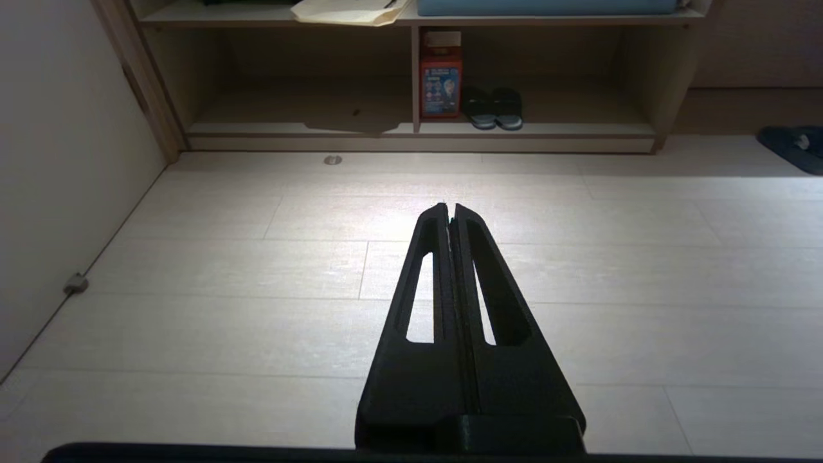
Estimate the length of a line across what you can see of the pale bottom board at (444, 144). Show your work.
True span ≈ 156.6 cm
Endpoints: (190, 143), (652, 146)
Span in the image = √((652 - 190)² + (146 - 143)²) = 462 px
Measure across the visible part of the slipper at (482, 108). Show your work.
True span ≈ 11.0 cm
Endpoints: (461, 108), (494, 108)
Span in the image = 494 - 461 = 33 px
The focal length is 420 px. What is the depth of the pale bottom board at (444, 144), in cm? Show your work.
Depth = focal length × true span / span in the image = 420 × 156.6 / 462 = 142.4 cm
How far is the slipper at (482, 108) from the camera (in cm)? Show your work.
Depth = focal length × true span / span in the image = 420 × 11.0 / 33 = 140.0 cm
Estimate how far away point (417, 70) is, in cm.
124.8
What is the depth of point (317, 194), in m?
1.261
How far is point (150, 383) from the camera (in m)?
0.819
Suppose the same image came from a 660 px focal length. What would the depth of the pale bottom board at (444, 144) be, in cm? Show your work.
Depth = focal length × true span / span in the image = 660 × 156.6 / 462 = 223.7 cm
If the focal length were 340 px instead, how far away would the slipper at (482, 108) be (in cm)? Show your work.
Depth = focal length × true span / span in the image = 340 × 11.0 / 33 = 113.3 cm
